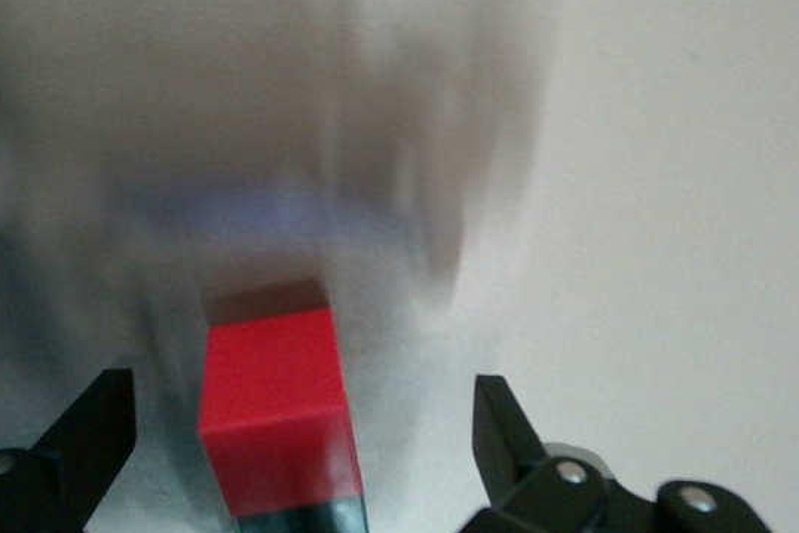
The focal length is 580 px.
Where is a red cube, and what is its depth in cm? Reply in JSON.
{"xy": [275, 434], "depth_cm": 12.9}
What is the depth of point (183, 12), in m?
0.12
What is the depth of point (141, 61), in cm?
12.4
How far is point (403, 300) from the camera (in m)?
0.17
